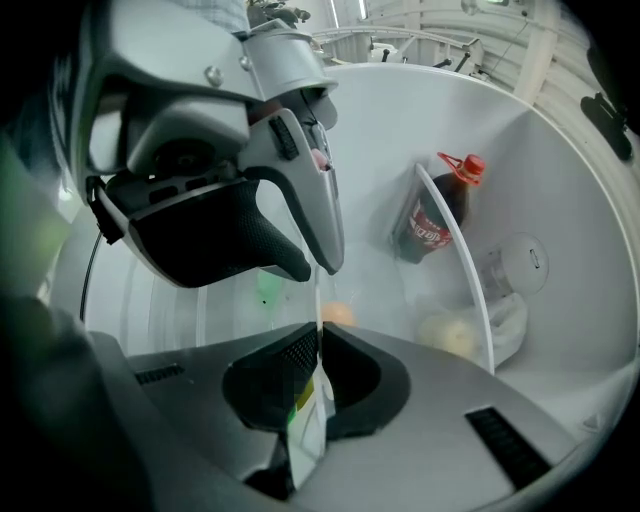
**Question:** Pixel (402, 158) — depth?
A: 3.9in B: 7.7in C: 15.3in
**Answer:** B: 7.7in

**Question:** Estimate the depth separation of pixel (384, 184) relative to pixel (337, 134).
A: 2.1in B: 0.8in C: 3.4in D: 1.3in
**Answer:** C: 3.4in

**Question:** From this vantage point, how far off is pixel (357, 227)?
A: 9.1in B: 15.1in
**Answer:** B: 15.1in

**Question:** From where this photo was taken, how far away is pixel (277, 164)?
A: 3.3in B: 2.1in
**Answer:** A: 3.3in

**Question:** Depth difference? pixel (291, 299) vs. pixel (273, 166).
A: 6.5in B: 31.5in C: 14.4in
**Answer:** C: 14.4in

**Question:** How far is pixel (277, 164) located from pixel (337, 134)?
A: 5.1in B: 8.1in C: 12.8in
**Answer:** A: 5.1in

